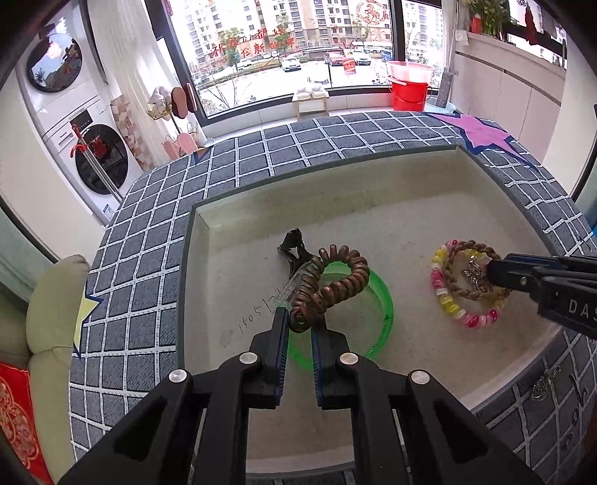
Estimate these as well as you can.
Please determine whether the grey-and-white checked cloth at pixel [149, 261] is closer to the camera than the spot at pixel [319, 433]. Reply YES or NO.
NO
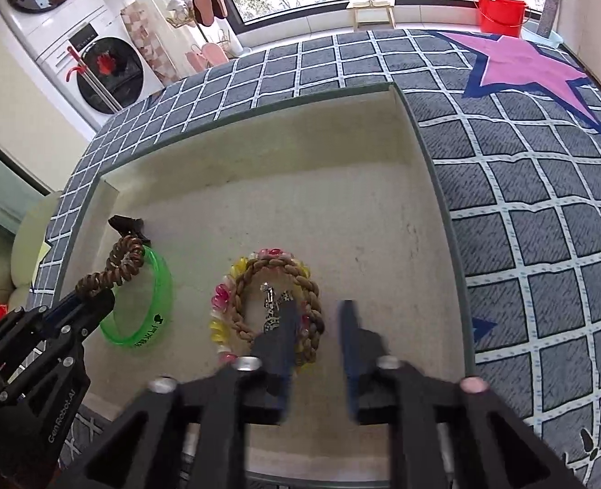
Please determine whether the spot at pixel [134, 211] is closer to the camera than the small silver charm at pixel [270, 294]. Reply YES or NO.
NO
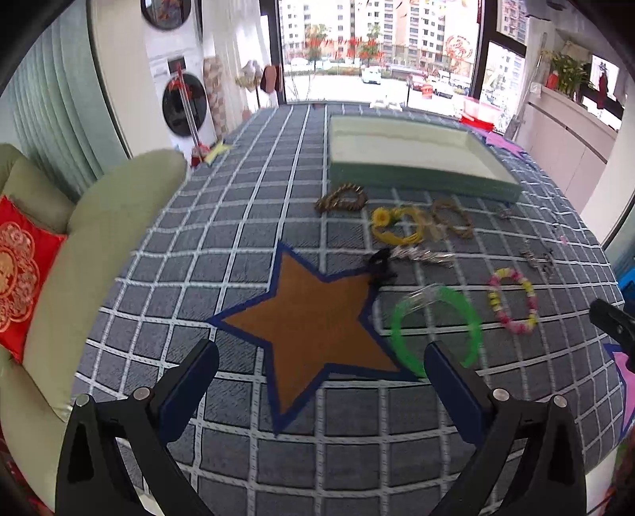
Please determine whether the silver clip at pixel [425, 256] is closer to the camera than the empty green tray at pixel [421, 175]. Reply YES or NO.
YES
